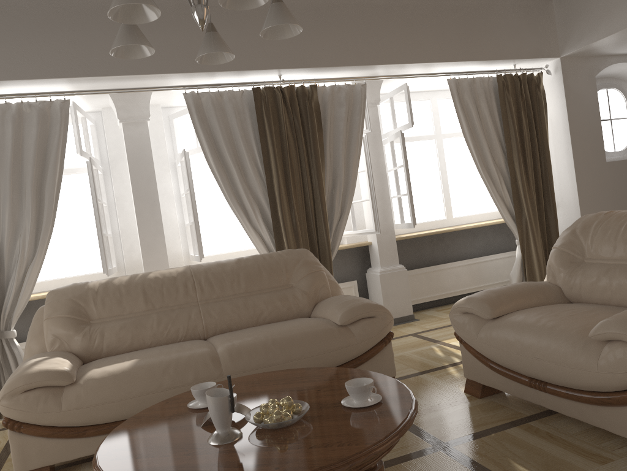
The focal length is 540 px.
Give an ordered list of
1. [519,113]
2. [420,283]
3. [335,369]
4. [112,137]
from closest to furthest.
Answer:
[335,369] → [112,137] → [519,113] → [420,283]

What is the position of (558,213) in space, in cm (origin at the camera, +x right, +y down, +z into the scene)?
(250, -22, 555)

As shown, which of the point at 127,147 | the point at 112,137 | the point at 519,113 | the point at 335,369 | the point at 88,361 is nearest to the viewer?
the point at 335,369

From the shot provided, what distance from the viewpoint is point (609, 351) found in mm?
2064

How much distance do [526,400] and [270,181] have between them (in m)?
2.49

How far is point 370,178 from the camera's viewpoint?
4930 millimetres

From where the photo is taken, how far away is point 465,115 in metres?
5.05

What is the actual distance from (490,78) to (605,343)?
364 cm

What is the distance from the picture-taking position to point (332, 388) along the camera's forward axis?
86.3 inches

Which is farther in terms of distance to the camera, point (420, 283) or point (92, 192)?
point (420, 283)

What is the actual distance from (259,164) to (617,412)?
3.07m

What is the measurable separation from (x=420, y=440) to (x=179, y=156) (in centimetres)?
314

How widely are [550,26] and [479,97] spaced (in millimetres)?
992

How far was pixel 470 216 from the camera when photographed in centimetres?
605

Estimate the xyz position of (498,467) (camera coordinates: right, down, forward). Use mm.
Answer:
(735, 921, 2163)

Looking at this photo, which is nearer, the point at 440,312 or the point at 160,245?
the point at 160,245

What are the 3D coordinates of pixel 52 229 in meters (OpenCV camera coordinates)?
(-1.88, -0.05, 3.91)

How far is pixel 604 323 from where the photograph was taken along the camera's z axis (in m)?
2.11

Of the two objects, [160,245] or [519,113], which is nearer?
[160,245]

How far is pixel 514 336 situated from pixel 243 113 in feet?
9.12

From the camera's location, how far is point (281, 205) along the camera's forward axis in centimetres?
431

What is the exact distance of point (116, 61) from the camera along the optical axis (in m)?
3.89

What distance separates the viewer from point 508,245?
6080 millimetres
